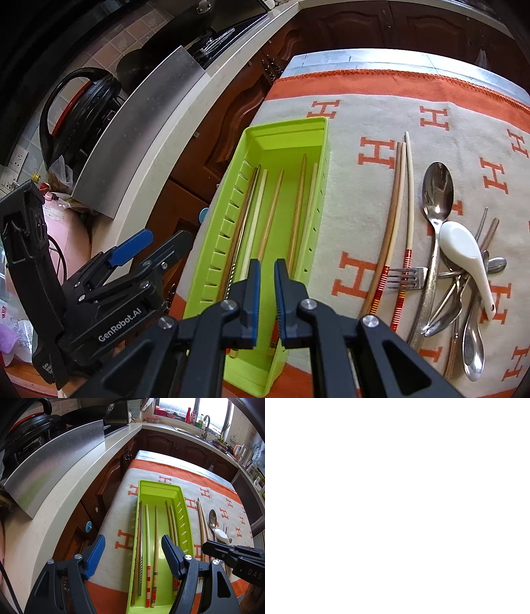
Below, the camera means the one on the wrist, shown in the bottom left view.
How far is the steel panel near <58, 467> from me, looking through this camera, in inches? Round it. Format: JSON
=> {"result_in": 6}
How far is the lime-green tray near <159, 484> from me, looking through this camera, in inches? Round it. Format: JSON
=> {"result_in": 10}
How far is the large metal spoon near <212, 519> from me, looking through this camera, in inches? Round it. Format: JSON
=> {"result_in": 9}
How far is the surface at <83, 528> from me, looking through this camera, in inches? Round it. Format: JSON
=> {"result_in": 11}
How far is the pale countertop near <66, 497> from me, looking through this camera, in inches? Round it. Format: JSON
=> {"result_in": 6}
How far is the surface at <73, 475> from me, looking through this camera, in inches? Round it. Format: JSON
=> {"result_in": 7}
